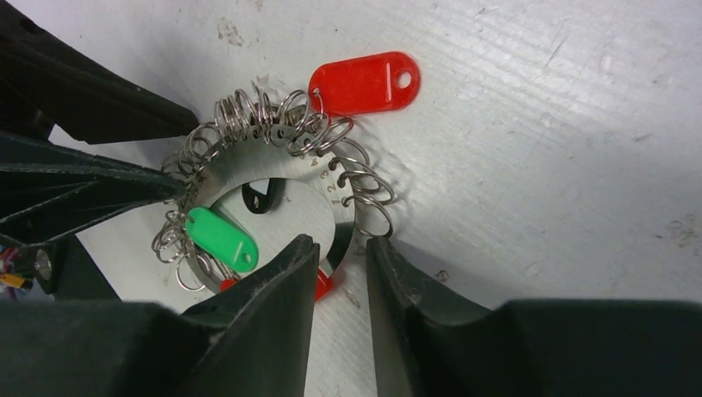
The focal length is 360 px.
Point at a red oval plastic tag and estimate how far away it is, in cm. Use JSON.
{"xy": [369, 84], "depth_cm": 14.2}
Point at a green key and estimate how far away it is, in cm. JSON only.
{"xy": [215, 235], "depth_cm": 19.6}
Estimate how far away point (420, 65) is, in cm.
13.5
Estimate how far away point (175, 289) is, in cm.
24.1
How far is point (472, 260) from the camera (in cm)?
13.3
